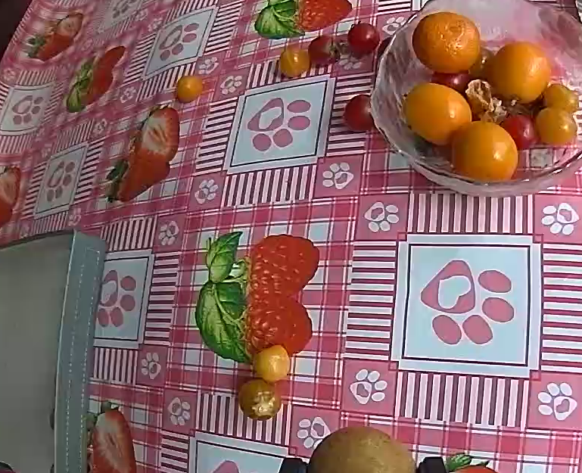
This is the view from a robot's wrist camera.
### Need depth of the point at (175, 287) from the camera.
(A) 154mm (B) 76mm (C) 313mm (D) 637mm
(C)

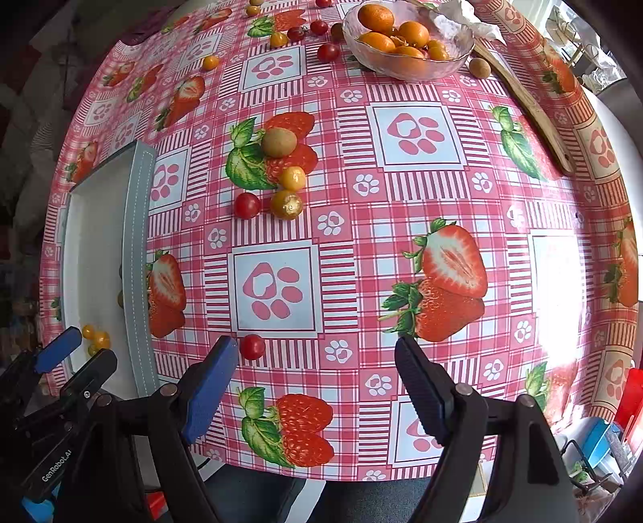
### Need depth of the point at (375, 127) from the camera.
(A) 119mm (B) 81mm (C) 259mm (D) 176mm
(D)

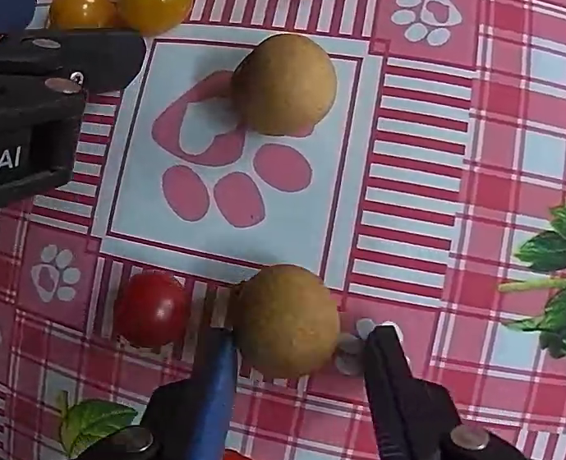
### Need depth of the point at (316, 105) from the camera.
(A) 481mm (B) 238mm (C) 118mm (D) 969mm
(C)

